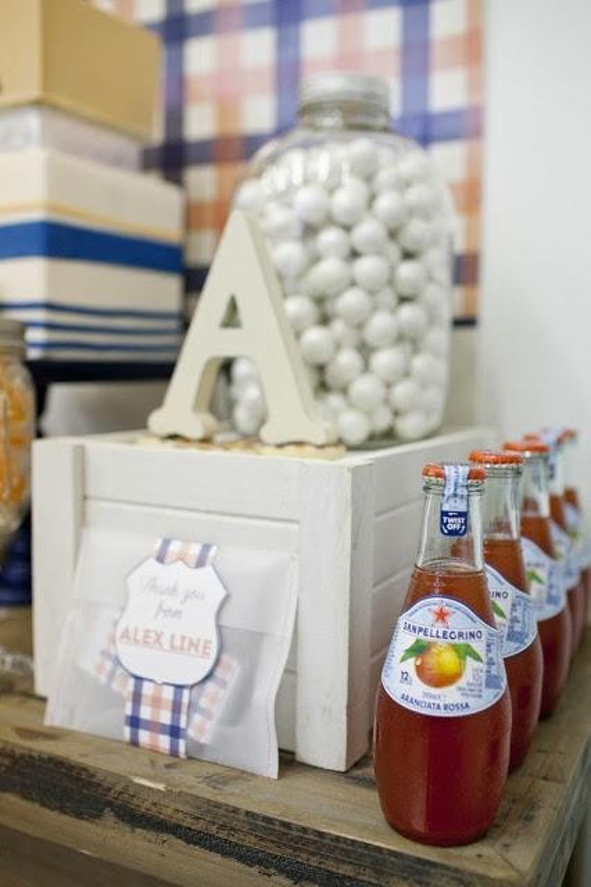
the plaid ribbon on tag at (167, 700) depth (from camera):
74.5 cm
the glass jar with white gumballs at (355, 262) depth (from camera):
84.7 cm
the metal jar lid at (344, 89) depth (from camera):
89.9 cm
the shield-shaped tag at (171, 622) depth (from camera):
75.1 cm
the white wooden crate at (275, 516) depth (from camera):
74.5 cm
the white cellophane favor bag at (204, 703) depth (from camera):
73.8 cm
